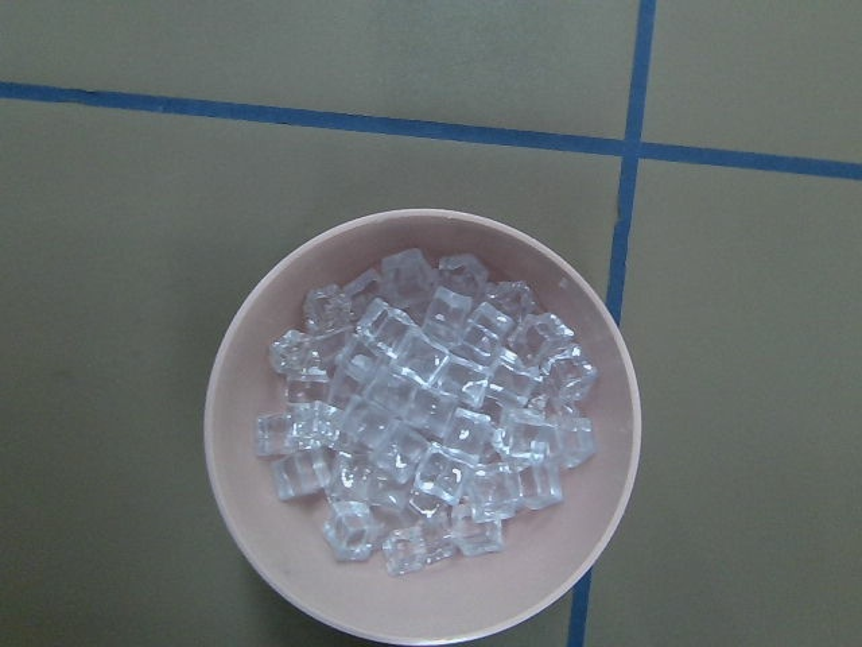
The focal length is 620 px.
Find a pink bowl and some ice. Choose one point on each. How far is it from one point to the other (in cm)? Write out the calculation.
Pink bowl: pixel (462, 599), depth ≈ 31.6 cm
Ice: pixel (348, 529), depth ≈ 33.5 cm
Offset in the image plane ≈ 6.7 cm
Depth offset = 33.5 - 31.6 = 1.9 cm
Total distance = √(offset in the image plane² + depth offset²) = √(6.7² + 1.9²) = 7.0 cm
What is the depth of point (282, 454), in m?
0.332
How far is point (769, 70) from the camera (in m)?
0.377
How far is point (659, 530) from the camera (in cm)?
38.3
